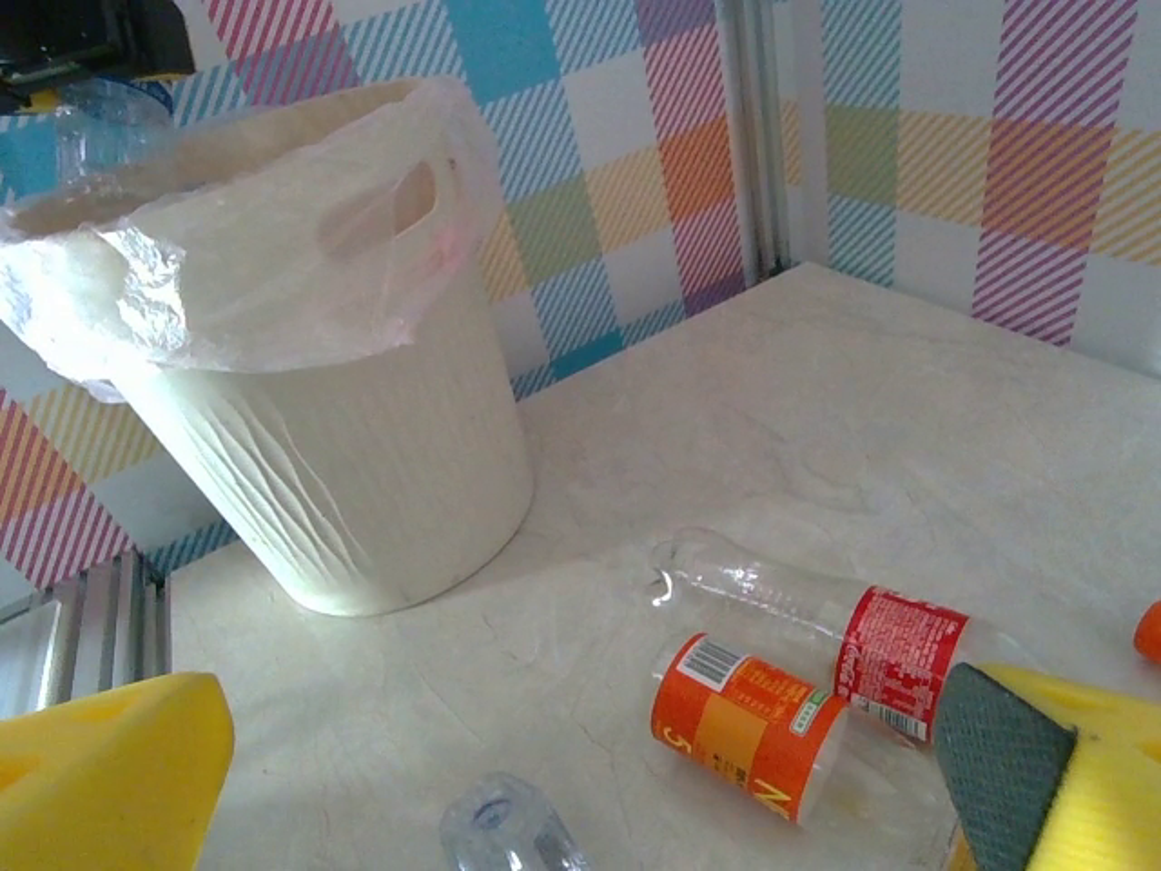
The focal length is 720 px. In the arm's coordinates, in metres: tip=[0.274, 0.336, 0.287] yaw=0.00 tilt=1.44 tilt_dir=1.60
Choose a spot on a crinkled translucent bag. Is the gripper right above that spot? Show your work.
Crinkled translucent bag: at (187, 258)
Where the gripper would land: below the picture
Gap right in the picture ≈ -0.174 m
Gap up in the picture ≈ 0.246 m
Picture right, in the arm's axes = (cos(yaw), sin(yaw)) = (cos(0.00), sin(0.00)) = (1.000, 0.000)
Picture up, in the arm's axes = (-sin(yaw), cos(yaw)) = (0.000, 1.000)
Move = gap right · picture right + gap up · picture up = -0.174 · (1.000, 0.000) + 0.246 · (0.000, 1.000) = (-0.174, 0.246) m
New position = tip + move = (0.274, 0.336) + (-0.174, 0.246) = (0.100, 0.582) m
Distance to move = √((-0.174)² + 0.246²) = 0.301 m
Lined up (within 0.02 m)? 0.301 ≥ 0.02, so no
